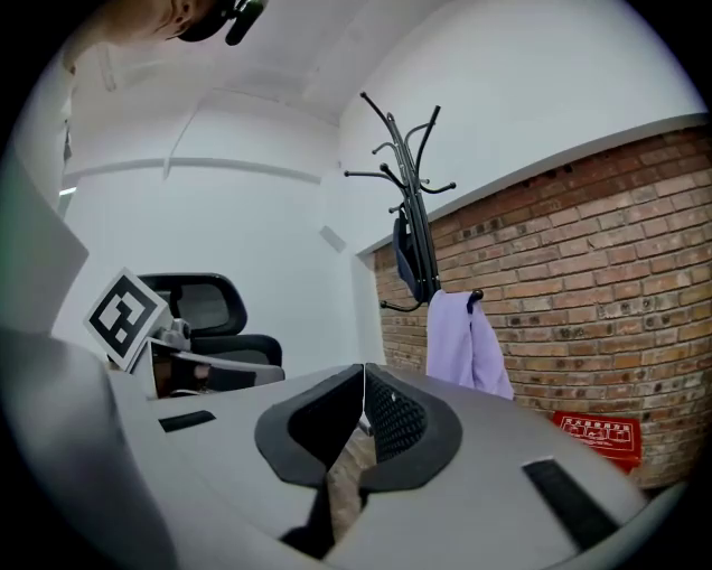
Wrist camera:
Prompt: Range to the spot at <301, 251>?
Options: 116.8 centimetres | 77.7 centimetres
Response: 116.8 centimetres

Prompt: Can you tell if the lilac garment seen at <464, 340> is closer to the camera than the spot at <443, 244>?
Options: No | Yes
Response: Yes

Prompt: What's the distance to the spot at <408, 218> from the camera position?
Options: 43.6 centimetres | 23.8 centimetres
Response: 43.6 centimetres

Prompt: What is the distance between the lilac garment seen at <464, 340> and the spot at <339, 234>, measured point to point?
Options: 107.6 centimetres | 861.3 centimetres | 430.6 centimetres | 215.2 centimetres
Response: 107.6 centimetres

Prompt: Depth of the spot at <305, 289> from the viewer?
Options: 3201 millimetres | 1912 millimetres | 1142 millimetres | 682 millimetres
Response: 1142 millimetres

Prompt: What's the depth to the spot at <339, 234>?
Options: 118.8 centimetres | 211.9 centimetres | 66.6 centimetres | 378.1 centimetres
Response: 118.8 centimetres

